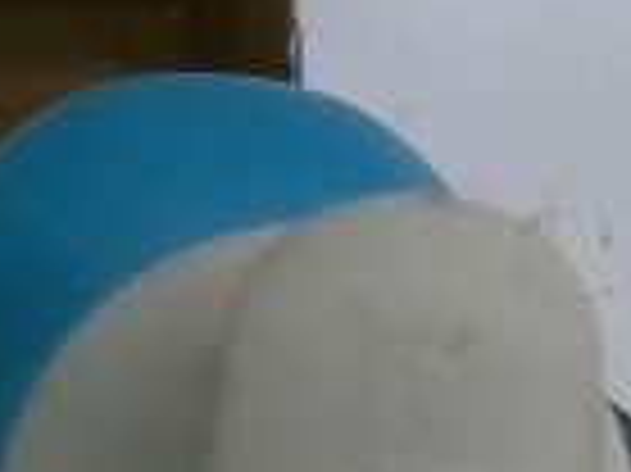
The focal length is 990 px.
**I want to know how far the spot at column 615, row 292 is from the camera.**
Close to 0.450 metres.

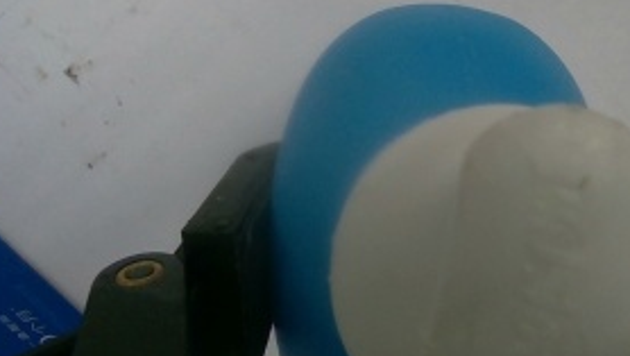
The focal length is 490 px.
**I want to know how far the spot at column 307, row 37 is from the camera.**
Close to 0.229 metres.

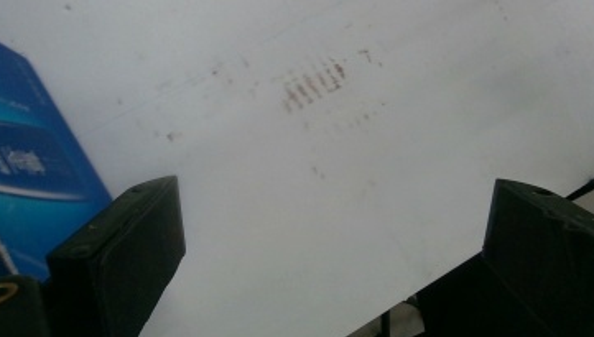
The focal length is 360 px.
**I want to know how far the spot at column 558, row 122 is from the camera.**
Close to 0.393 metres.

